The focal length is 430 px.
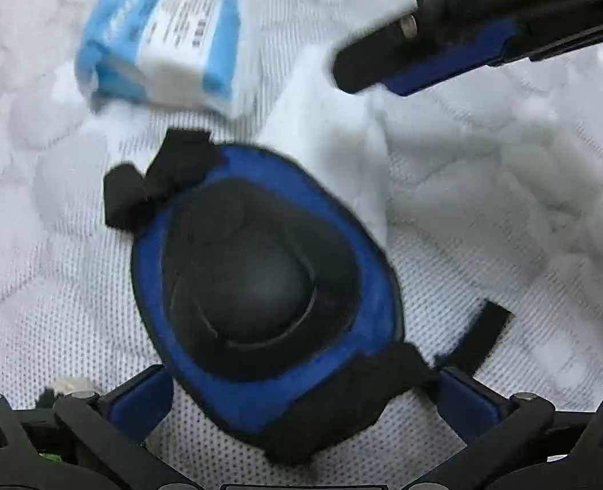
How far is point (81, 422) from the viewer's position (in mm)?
79

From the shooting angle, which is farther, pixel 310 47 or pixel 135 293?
pixel 310 47

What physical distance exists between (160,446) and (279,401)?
2.31 inches

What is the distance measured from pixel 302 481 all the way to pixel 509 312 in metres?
0.120

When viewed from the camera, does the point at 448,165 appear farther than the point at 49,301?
Yes

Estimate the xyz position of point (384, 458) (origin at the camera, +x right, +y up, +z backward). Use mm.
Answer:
(34, -87, -158)

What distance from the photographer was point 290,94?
234mm

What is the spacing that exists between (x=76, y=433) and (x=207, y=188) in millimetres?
125

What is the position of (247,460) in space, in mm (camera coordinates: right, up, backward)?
(-22, -87, -157)

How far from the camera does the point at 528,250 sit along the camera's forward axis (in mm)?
197

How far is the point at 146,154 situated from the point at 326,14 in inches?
6.45

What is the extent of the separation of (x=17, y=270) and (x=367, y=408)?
184mm

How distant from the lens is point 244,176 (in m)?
0.185

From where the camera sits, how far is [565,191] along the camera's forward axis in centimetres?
21.4

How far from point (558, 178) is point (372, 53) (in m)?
0.150

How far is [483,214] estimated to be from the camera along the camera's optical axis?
0.206m

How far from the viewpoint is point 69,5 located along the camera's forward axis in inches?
11.46

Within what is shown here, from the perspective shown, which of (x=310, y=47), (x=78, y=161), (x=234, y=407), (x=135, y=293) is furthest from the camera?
(x=310, y=47)

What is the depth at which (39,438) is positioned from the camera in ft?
0.255

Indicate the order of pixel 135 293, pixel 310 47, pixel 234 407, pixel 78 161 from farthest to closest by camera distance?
1. pixel 310 47
2. pixel 78 161
3. pixel 135 293
4. pixel 234 407

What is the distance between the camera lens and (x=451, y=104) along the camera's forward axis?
0.788 feet

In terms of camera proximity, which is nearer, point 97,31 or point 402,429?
point 402,429

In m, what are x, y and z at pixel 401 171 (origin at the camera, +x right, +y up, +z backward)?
(0.052, 0.039, -0.217)
